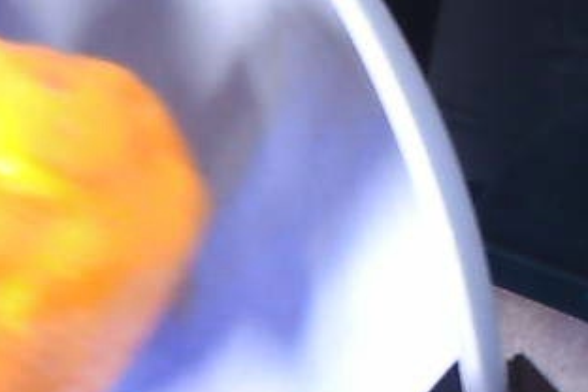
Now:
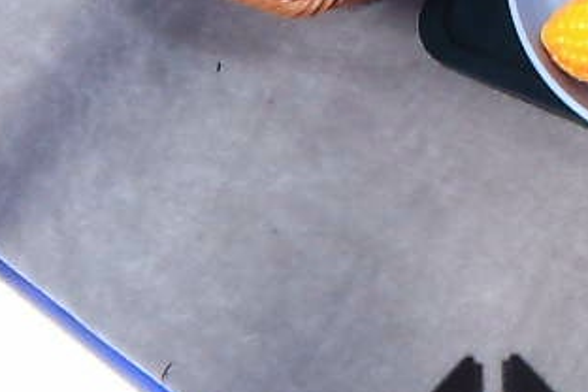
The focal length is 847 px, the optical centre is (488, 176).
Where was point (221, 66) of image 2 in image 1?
hidden
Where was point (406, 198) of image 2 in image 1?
out of view
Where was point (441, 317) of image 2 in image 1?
out of view
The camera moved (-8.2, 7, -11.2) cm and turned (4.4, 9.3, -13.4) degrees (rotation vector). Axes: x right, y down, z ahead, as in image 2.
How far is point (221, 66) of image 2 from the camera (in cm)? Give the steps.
Match in image 1: hidden, so can't triangulate
Estimated depth ≈ 45.3 cm
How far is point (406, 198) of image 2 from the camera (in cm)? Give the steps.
Match in image 1: out of view, so can't triangulate
Estimated depth ≈ 38.2 cm
